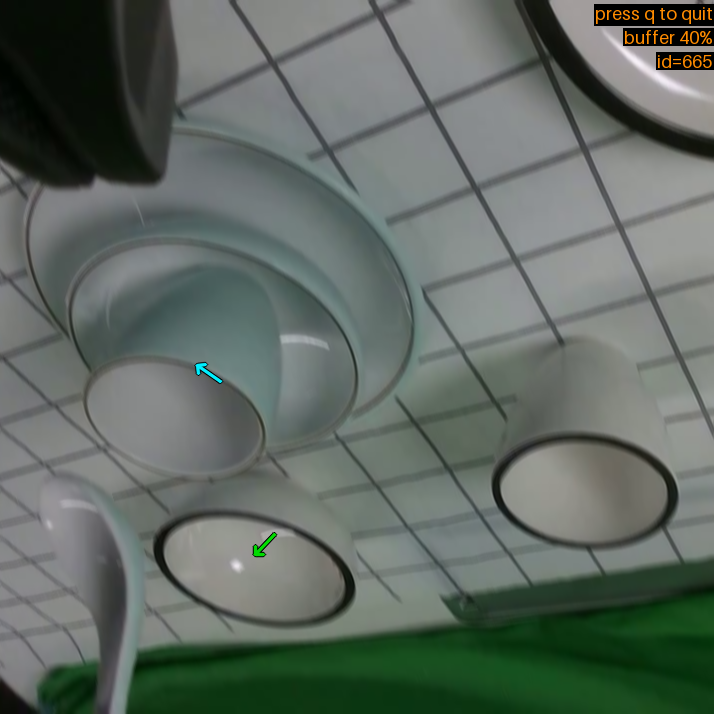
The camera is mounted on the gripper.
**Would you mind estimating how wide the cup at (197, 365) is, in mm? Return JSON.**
{"estimate_mm": 92}

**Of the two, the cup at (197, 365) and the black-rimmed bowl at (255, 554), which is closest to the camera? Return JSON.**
{"estimate": "cup"}

